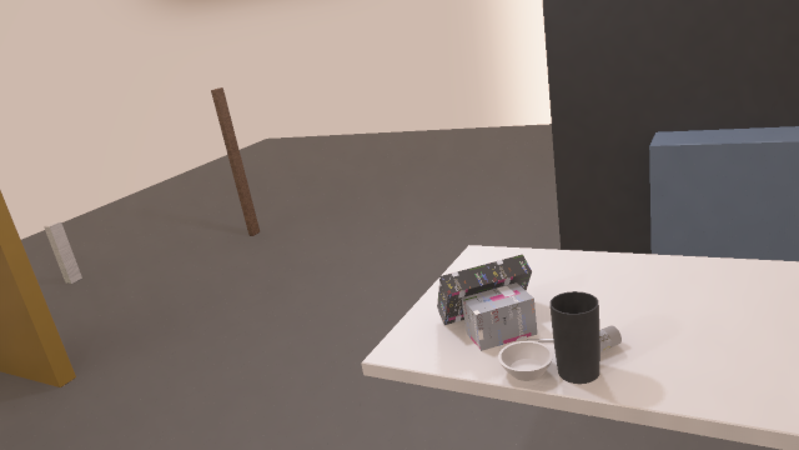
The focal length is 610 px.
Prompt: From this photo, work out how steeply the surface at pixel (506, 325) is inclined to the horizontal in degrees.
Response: 90°

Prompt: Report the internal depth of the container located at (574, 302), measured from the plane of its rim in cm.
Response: 12 centimeters

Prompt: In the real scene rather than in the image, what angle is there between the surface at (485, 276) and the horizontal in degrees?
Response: 34°

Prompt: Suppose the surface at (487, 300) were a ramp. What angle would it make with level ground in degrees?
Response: 0°

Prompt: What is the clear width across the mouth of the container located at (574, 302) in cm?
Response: 7 centimeters

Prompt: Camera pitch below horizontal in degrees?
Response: 20°

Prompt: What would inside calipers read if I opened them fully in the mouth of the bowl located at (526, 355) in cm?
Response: 8 centimeters

